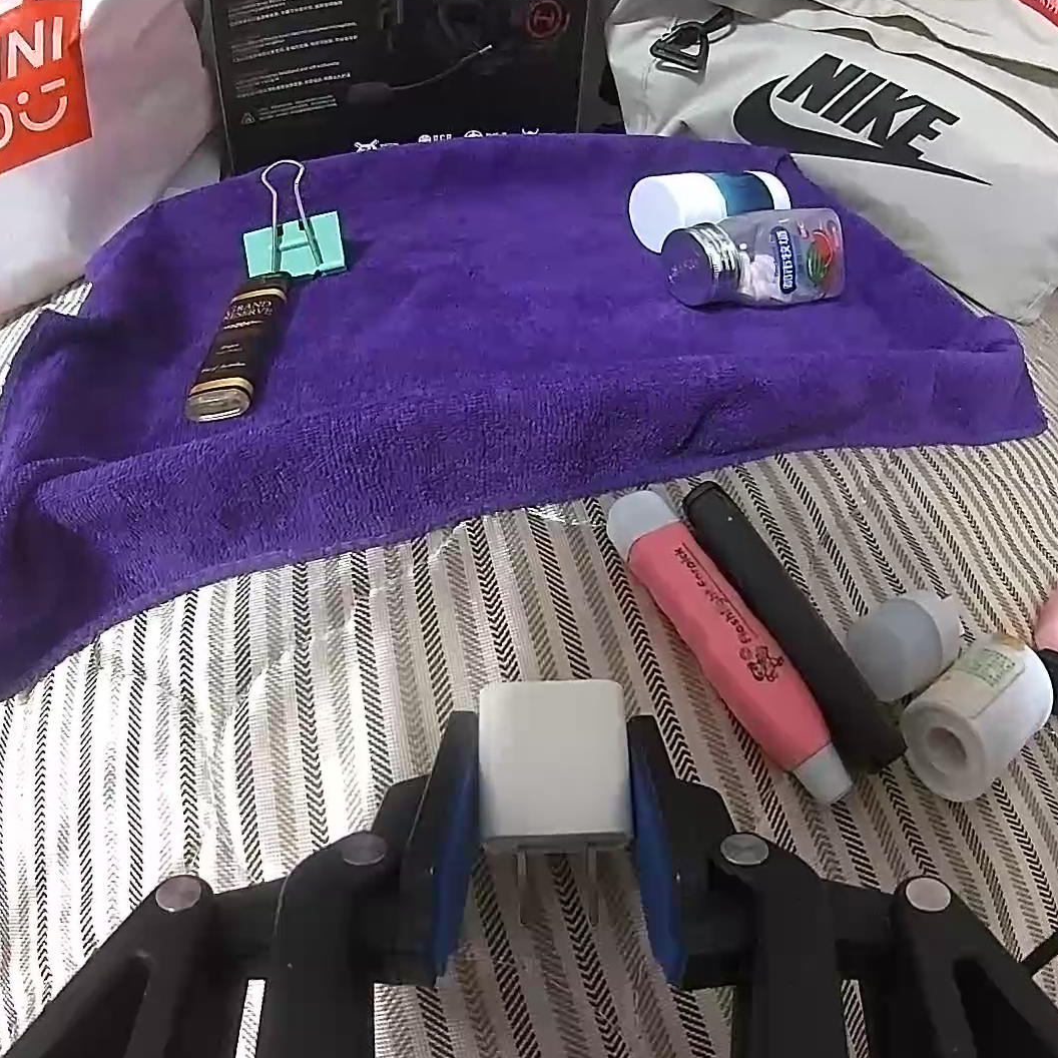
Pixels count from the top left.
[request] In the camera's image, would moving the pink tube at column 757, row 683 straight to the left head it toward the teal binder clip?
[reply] yes
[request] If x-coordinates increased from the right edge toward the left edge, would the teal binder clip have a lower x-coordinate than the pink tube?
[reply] no
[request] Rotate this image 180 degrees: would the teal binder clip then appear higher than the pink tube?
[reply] no
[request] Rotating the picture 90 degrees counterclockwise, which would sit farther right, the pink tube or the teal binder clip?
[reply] the pink tube
